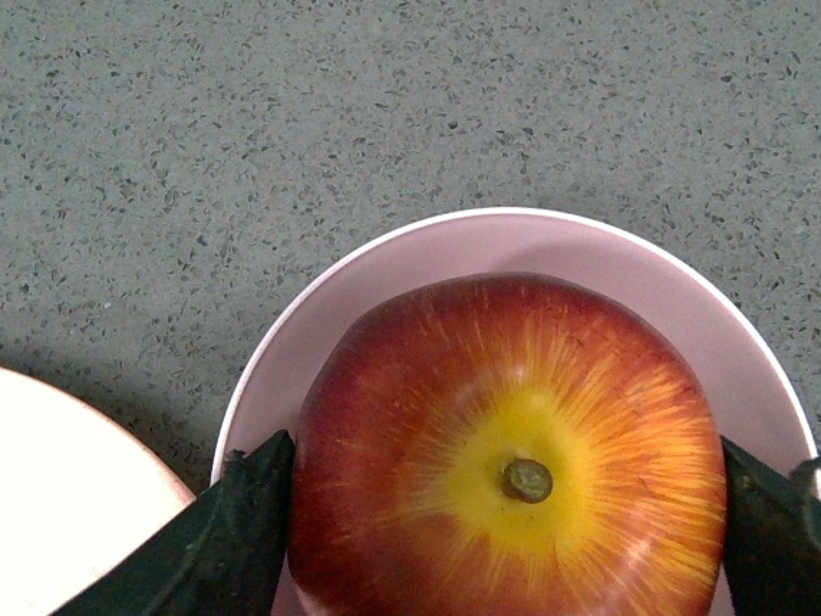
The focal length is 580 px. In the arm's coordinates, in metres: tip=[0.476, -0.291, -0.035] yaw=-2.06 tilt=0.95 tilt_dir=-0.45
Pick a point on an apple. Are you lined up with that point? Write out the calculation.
Apple: at (508, 513)
Going straight down, the gripper lands at: (500, 455)
Offset right in the image ~ 0.000 m
Offset up in the image ~ -0.013 m
Image right, in the arm's axes = (cos(yaw), sin(yaw)) = (cos(-2.06), sin(-2.06)) = (-0.470, -0.883)
Image up, in the arm's axes = (-sin(yaw), cos(yaw)) = (0.883, -0.470)
Move = offset right * image right + offset up * image up = 0.000 * (-0.470, -0.883) + (-0.013) * (0.883, -0.470) = (-0.011, 0.006) m
New position = tip + move = (0.476, -0.291) + (-0.011, 0.006) = (0.465, -0.285) m
Length of the move = sqrt((-0.011)**2 + 0.006**2) = 0.013 m
Lined up (within 0.02 m)? 0.013 < 0.02, so yes
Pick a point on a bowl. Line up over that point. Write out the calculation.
Bowl: at (754, 402)
Going straight down, the gripper lands at: (500, 455)
Offset right in the image ~ 0.052 m
Offset up in the image ~ 0.013 m
Image right, in the arm's axes = (cos(yaw), sin(yaw)) = (cos(-2.06), sin(-2.06)) = (-0.470, -0.883)
Image up, in the arm's axes = (-sin(yaw), cos(yaw)) = (0.883, -0.470)
Move = offset right * image right + offset up * image up = 0.052 * (-0.470, -0.883) + 0.013 * (0.883, -0.470) = (-0.013, -0.052) m
New position = tip + move = (0.476, -0.291) + (-0.013, -0.052) = (0.463, -0.343) m
Length of the move = sqrt((-0.013)**2 + (-0.052)**2) = 0.054 m
Lined up to begin with (within 0.02 m)? 0.054 >= 0.02, so no
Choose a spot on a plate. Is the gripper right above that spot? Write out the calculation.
Plate: at (78, 493)
Going straight down, the gripper lands at: (500, 455)
Offset right in the image ~ -0.099 m
Offset up in the image ~ -0.002 m
Image right, in the arm's axes = (cos(yaw), sin(yaw)) = (cos(-2.06), sin(-2.06)) = (-0.470, -0.883)
Image up, in the arm's axes = (-sin(yaw), cos(yaw)) = (0.883, -0.470)
Move = offset right * image right + offset up * image up = -0.099 * (-0.470, -0.883) + (-0.002) * (0.883, -0.470) = (0.045, 0.088) m
New position = tip + move = (0.476, -0.291) + (0.045, 0.088) = (0.521, -0.203) m
Length of the move = sqrt(0.045**2 + 0.088**2) = 0.099 m
Lined up (within 0.02 m)? 0.099 >= 0.02, so no
